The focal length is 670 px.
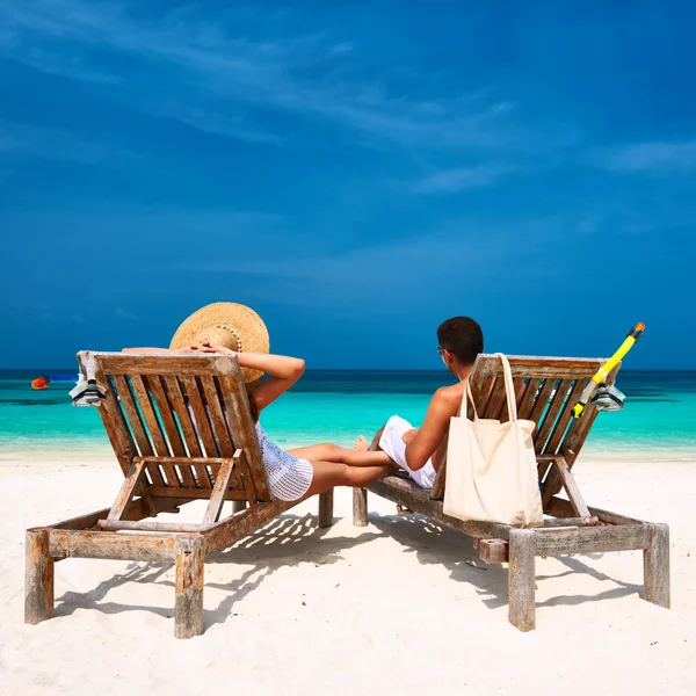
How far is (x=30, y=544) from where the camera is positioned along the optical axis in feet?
10.6

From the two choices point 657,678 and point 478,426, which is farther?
point 478,426

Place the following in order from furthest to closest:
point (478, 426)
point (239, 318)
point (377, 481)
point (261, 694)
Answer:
1. point (377, 481)
2. point (239, 318)
3. point (478, 426)
4. point (261, 694)

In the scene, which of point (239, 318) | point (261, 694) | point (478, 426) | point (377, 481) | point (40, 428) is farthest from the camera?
point (40, 428)

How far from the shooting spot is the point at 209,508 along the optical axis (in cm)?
350

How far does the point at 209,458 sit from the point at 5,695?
4.84ft

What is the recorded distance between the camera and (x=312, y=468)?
4250 mm

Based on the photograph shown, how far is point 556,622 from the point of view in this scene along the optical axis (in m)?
3.32

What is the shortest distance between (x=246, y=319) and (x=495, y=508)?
183cm

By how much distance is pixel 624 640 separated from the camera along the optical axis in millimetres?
3100

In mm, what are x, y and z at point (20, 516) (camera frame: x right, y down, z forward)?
(-2874, 1480, 5918)

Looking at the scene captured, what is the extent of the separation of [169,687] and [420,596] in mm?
1573

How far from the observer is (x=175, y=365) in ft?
11.1

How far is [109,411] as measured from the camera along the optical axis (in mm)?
3705

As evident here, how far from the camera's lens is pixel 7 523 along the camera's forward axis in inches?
222

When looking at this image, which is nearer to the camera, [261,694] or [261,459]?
[261,694]

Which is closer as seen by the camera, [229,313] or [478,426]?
[478,426]

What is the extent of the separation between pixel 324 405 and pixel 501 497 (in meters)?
26.4

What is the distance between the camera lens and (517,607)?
320 centimetres

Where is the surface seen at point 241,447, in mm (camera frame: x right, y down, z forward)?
(-582, 544, 3699)

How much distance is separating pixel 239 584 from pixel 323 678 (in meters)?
1.32

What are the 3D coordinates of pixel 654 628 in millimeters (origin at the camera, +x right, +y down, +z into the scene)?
(1482, 1353, 3260)

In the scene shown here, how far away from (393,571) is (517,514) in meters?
1.26
